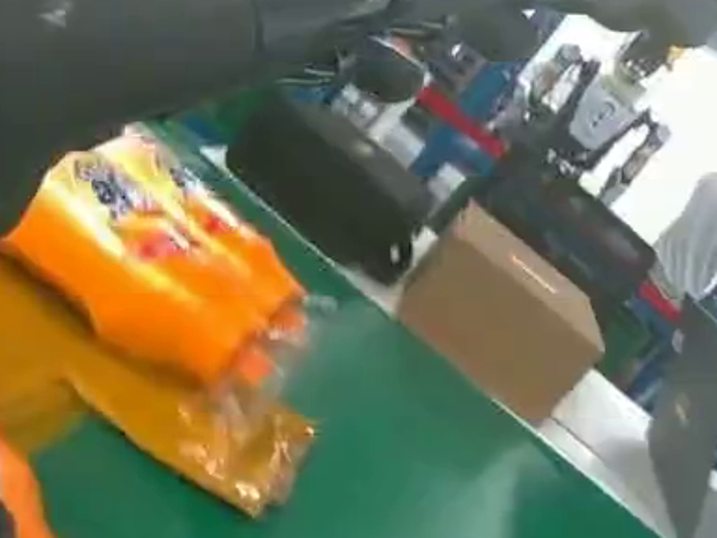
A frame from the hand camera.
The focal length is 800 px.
Give me the range from the camera to the spot at (247, 389).
A: 0.975 m B: 0.462 m
Answer: B
Let me know whether the spot at (198, 333) is farther from the camera than 0.23 m.
A: Yes B: No
Answer: A
Distance from camera to the spot at (493, 342) minus distance to the spot at (43, 215): what is it?
A: 0.765 m B: 0.374 m
Answer: B
How far are the spot at (43, 215) and the spot at (198, 333) from each other?
A: 0.101 m B: 0.178 m
Answer: A
How far is the spot at (127, 299) from where the picture was taken?
A: 0.459 m B: 0.224 m
Answer: A
Quick one: depth of the spot at (576, 90)?
A: 3.036 m B: 4.767 m C: 11.754 m D: 7.486 m
Answer: A
